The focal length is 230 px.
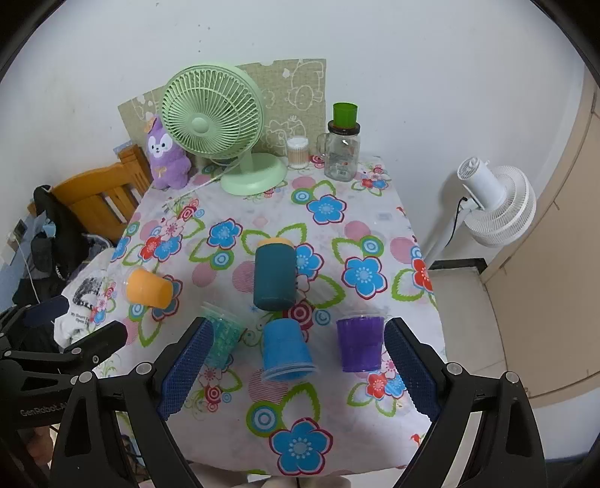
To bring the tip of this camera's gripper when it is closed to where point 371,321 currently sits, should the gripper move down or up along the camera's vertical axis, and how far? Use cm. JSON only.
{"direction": "down", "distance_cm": 4.6}

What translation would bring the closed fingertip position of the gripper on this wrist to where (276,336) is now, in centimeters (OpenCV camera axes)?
(-2.9, 6.7, 15.6)

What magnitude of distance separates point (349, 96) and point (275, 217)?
14.70 inches

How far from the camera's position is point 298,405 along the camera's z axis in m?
0.275

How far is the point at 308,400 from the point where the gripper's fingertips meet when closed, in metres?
0.224

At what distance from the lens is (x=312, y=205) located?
497 millimetres

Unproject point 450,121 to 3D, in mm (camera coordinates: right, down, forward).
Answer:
(458, -407, 492)

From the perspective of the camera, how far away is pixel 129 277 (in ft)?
1.083

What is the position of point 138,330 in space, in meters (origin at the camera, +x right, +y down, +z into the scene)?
(-0.302, 0.140, 0.345)

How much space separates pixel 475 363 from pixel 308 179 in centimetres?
124.5

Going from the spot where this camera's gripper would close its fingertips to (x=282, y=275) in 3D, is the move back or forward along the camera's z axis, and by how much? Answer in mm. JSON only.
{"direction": "forward", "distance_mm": 212}

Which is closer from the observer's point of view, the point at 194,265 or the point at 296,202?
the point at 194,265

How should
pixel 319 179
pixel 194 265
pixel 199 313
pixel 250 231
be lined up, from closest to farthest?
pixel 199 313 < pixel 194 265 < pixel 250 231 < pixel 319 179

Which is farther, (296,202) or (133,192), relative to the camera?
(133,192)

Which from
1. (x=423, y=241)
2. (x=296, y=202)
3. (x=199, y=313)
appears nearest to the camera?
(x=199, y=313)

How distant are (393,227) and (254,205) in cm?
30.7

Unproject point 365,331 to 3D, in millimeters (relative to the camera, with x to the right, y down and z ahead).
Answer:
(85, 95, 274)

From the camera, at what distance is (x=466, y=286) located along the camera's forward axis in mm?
1117

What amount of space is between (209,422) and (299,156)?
0.595 meters

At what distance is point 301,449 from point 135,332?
351 mm

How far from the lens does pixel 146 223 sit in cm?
50.7

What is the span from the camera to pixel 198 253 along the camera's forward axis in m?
0.438

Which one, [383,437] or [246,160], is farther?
[246,160]

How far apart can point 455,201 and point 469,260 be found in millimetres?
612

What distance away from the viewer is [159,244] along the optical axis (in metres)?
0.462

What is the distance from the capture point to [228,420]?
10.35 inches

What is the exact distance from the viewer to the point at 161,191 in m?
0.584
